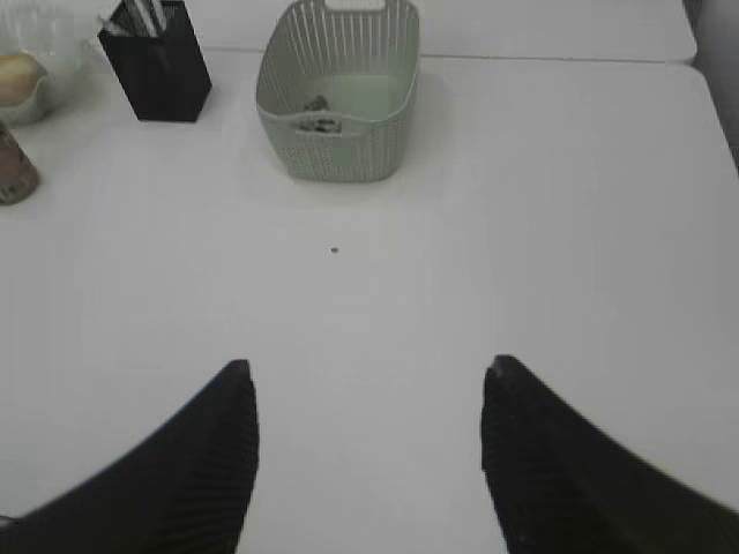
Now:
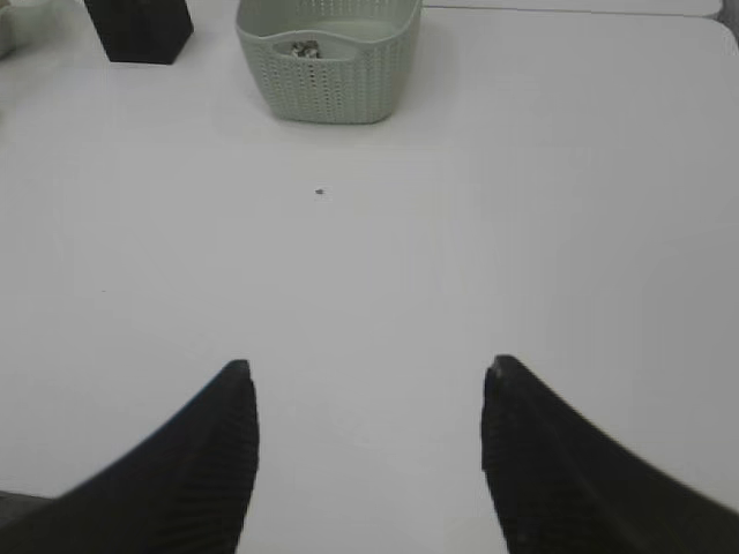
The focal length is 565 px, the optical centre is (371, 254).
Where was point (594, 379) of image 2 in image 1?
hidden
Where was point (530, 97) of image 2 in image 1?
[520, 151]
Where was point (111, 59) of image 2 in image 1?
[139, 117]
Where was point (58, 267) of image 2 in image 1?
[111, 326]
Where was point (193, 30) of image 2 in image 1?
[211, 86]
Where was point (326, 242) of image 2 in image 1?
[341, 298]
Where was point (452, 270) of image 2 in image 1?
[452, 323]
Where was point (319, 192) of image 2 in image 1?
[332, 250]
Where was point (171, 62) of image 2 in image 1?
[194, 120]
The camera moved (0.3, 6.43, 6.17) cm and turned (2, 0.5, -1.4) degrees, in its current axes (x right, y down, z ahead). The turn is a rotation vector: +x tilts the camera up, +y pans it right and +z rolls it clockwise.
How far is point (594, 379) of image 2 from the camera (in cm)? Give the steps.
Same point in image 1: hidden, so can't triangulate
Depth ≈ 35.8 cm
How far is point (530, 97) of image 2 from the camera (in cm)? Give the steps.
Same point in image 1: (520, 151)
Lens distortion: small
Without the rotation = (520, 151) rotated by (-2, -0.5, 1.4) degrees = (516, 175)
Disparity in y = 175 − 97 = 78 px
Pixels from centre = 175 − 254 = -79 px
Depth = (focal length × move down − pixels from centre × move ahead) / disparity = (565 × 6.43 − (-79) × 6.17) / 78 = (3632.95 − (-487.43)) / 78 = 4120.38 / 78 = 52.8 cm
